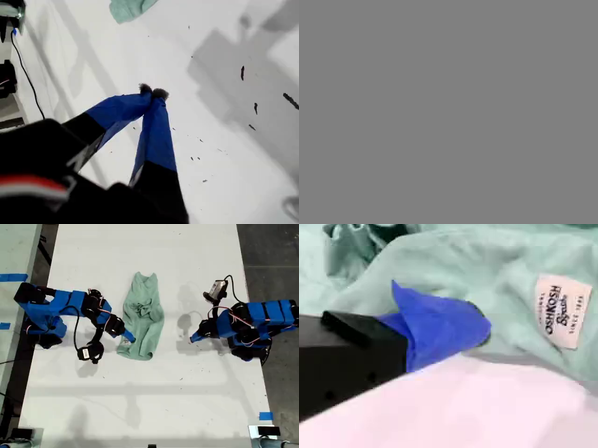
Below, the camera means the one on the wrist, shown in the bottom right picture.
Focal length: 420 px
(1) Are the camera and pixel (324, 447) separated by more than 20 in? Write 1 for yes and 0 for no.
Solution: 0
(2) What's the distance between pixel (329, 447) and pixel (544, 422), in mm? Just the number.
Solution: 128
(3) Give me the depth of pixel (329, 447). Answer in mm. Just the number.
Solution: 236
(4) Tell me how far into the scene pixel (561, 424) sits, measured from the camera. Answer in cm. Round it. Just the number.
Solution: 16
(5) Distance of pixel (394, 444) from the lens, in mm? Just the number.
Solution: 214
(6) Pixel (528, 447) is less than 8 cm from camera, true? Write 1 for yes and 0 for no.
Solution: 0
